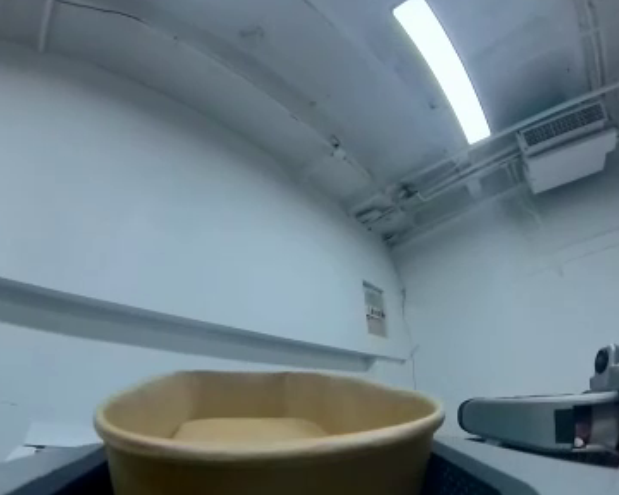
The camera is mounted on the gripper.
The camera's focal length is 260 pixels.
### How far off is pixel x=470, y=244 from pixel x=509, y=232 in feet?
1.5 ft

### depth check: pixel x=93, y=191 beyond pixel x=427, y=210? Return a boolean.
false

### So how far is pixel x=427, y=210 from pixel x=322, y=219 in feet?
5.1 ft

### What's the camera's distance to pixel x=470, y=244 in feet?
9.3 ft

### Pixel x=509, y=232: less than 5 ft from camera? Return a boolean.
false

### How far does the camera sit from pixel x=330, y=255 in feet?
7.8 ft

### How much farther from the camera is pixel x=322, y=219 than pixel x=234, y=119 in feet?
1.5 ft

